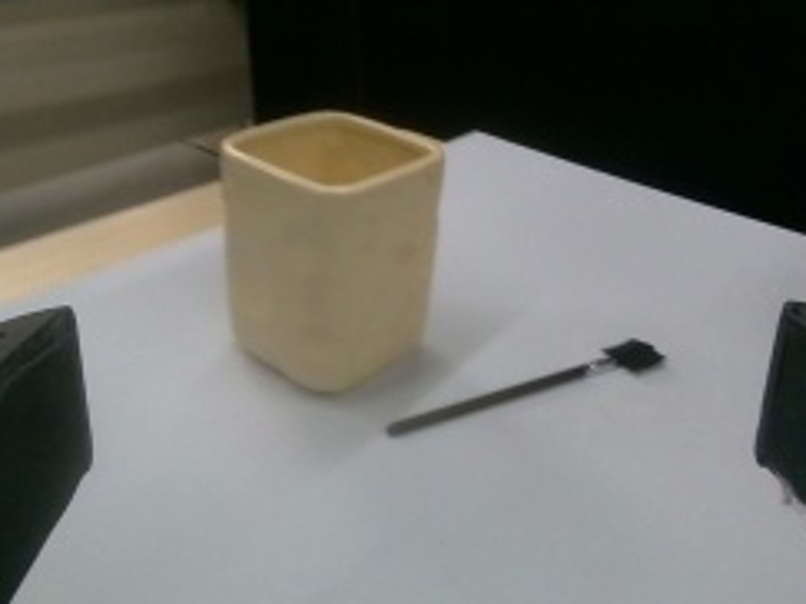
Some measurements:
1. Tell me the distance between the camera and the cream cup @ x=333, y=247. Measure in centimetres. Return JSON.
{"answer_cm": 30.0}
2. In the real world, how long is the cream cup @ x=333, y=247? Measure in centimetres. Return JSON.
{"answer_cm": 14.0}
3. Planning a pinch grasp on the cream cup @ x=333, y=247: how wide is it? Measure in centimetres. Return JSON.
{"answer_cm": 9.6}
